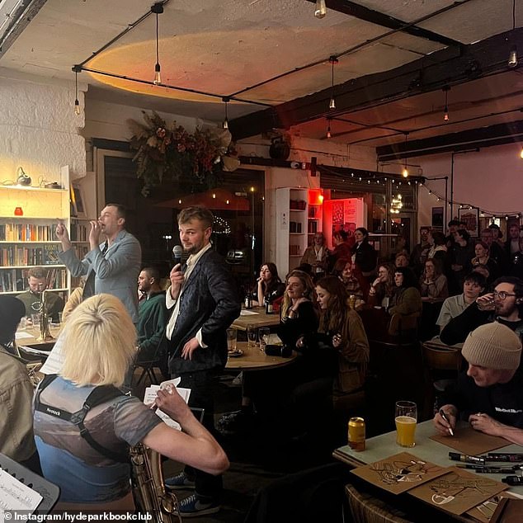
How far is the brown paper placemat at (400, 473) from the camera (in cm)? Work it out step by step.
Edge pixels: (351, 473), (448, 469)
Physical span parallel to the image plane ~ 30.0 cm
Apparent span = sqrt((448 - 351)**2 + (473 - 469)**2) = 97 px
Focal length ~ 500 px
Depth = focal length * physical span / apparent span = 500 * 30.0 / 97 = 154.6 cm
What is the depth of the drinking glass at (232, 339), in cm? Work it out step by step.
Edge pixels: (231, 326), (231, 352)
Physical span parallel to the image plane ~ 16.5 cm
Apparent span = 352 - 326 = 26 px
Depth = focal length * physical span / apparent span = 500 * 16.5 / 26 = 317.3 cm
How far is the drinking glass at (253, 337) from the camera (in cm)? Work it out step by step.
Edge pixels: (252, 327), (252, 346)
Physical span parallel to the image plane ~ 13.6 cm
Apparent span = 346 - 327 = 19 px
Depth = focal length * physical span / apparent span = 500 * 13.6 / 19 = 357.9 cm
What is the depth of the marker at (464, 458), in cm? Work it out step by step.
Edge pixels: (448, 455), (485, 461)
Physical span parallel to the image plane ~ 12.3 cm
Apparent span = sqrt((485 - 448)**2 + (461 - 455)**2) = 37 px
Depth = focal length * physical span / apparent span = 500 * 12.3 / 37 = 166.2 cm
